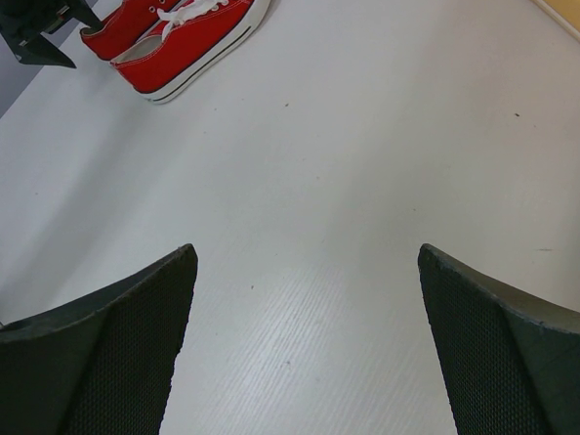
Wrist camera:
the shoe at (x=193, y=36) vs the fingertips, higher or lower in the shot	Higher
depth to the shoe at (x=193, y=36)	19.2 inches
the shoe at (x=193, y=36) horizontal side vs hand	Left
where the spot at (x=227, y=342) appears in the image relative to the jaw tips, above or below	Below
